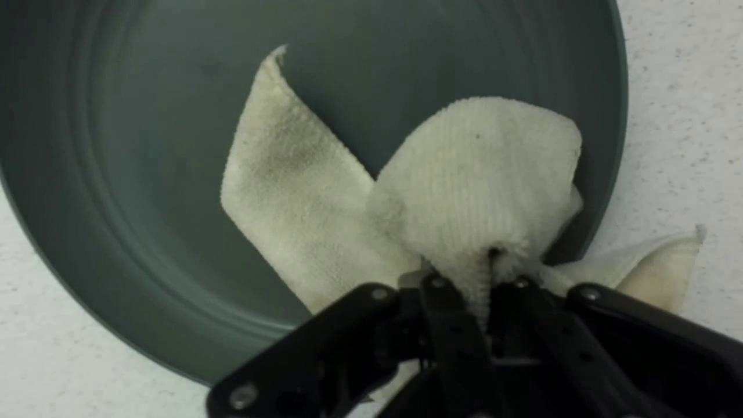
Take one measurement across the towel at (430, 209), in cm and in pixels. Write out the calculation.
Real span ≈ 19.7 cm
Opposite edges: (227, 163), (691, 270)
Span in pixels = √((691 - 227)² + (270 - 163)²) = 476 px
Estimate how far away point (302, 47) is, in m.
0.187
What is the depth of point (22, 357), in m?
0.246
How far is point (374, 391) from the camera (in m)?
0.119
